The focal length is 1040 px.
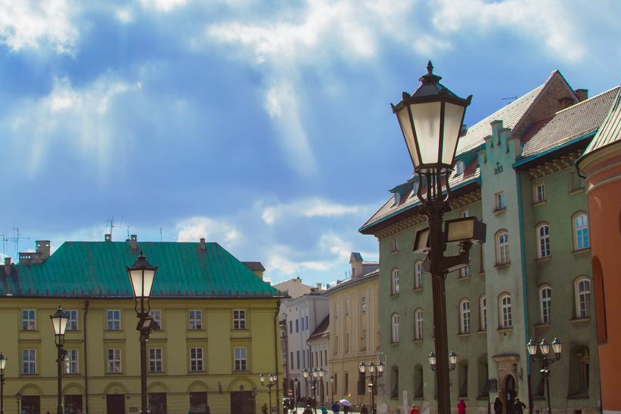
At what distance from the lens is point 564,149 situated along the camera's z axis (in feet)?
159

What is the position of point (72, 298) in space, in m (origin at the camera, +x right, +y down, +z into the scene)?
(-16.95, 6.49, 73.24)

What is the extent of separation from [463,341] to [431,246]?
50.2 m

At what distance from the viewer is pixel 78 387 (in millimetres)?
70924

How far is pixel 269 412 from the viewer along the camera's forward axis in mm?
72287

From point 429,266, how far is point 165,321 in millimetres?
66822

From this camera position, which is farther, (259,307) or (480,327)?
(259,307)

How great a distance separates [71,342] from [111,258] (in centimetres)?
795

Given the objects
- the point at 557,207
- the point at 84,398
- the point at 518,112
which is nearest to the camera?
the point at 557,207

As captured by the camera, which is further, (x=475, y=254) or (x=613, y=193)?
(x=475, y=254)

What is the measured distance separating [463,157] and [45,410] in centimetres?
3348

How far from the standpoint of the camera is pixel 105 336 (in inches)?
2878

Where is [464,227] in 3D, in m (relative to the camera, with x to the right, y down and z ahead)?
(1.31, 0.17, 8.94)

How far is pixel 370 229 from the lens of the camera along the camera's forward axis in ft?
228

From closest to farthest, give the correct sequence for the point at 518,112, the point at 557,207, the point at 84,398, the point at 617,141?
the point at 617,141 < the point at 557,207 < the point at 518,112 < the point at 84,398

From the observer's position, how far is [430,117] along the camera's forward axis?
29.6ft

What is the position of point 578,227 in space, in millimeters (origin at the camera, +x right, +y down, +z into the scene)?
(12374, 940, 48690)

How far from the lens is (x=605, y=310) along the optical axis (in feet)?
143

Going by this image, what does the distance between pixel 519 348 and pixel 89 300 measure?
3396 cm

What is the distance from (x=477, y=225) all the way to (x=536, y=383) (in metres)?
43.4

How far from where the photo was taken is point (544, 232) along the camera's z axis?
51.2 m

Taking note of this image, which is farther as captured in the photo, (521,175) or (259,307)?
(259,307)

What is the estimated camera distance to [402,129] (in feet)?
30.4
